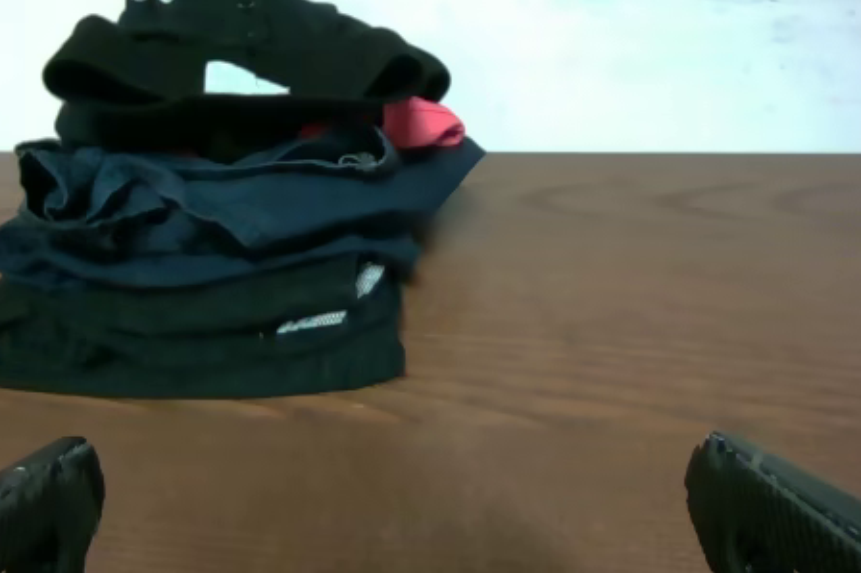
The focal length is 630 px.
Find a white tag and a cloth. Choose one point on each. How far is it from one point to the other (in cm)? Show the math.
White tag: at (229, 81), depth ≈ 34.9 cm
Cloth: at (208, 14), depth ≈ 41.3 cm
Gap across the image ≈ 7.0 cm
Depth gap = 41.3 − 34.9 = 6.4 cm
Straight-line distance = √(gap across the image² + depth gap²) = √(7.0² + 6.4²) = 9.5 cm
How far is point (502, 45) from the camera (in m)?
0.56
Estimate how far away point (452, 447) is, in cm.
30.8
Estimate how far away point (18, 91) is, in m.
0.61
